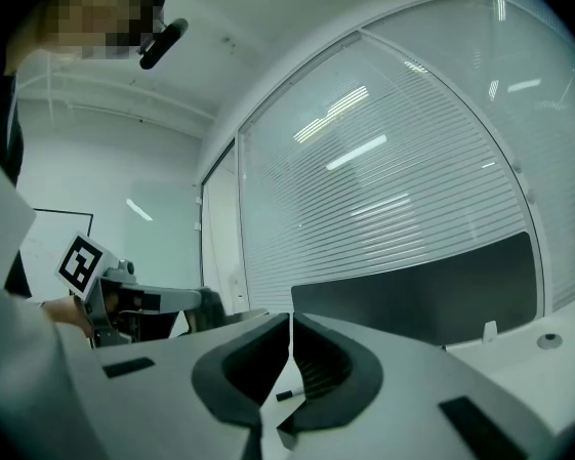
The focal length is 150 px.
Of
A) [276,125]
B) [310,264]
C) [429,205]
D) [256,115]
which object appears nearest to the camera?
[429,205]

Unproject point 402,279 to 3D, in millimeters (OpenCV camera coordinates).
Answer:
(316, 132, 355)

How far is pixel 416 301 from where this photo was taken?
1.039 feet

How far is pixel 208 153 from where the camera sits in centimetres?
176.0

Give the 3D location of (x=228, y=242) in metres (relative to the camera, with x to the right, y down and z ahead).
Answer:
(-0.583, 0.117, 1.458)

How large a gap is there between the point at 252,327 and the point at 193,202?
2.061 meters

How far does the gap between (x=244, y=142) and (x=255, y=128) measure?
15.7cm

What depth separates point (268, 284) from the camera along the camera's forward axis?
2.477 feet

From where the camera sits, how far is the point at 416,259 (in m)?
0.360

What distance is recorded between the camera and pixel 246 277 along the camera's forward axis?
34.84 inches

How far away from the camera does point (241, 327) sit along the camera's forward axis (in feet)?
0.257

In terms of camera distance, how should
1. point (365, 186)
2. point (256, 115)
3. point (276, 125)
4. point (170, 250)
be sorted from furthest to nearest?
point (170, 250), point (256, 115), point (276, 125), point (365, 186)

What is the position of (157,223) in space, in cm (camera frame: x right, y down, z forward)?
(-144.4, -8.6, 142.9)

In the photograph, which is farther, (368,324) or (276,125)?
(276,125)

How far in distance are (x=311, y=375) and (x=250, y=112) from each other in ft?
5.097

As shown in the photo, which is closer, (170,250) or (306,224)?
(306,224)

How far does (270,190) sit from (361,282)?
2.135 feet

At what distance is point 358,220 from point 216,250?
1533 millimetres

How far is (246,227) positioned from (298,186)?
1.426ft

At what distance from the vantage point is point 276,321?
8.9cm

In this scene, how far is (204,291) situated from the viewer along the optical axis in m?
0.189

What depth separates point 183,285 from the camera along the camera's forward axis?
1.391 m

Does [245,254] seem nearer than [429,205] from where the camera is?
No
